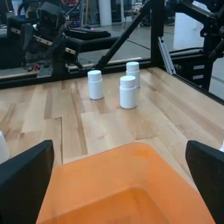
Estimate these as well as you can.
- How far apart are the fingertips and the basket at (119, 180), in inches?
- Estimated at 7.4in.
